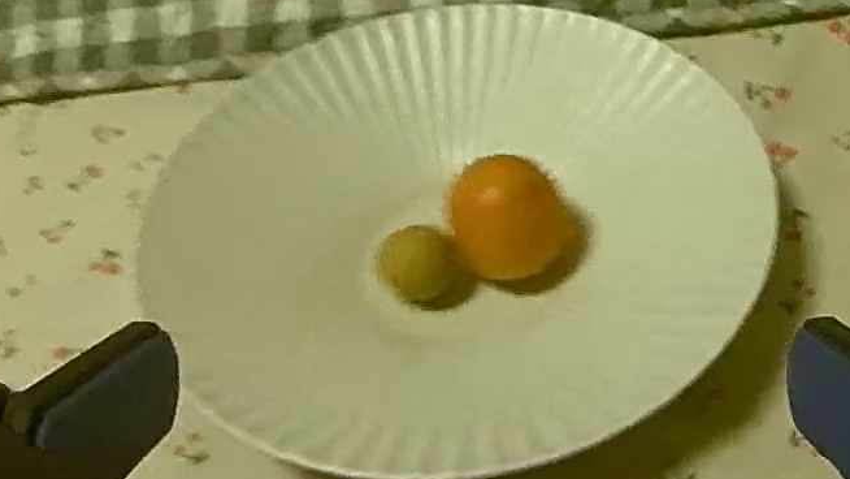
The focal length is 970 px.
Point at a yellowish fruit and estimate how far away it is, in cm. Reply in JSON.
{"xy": [415, 257], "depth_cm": 32.3}
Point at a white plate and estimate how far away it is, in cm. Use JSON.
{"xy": [342, 145], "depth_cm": 37.6}
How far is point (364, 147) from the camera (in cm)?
37.7
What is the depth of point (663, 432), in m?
0.280
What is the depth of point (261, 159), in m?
0.363
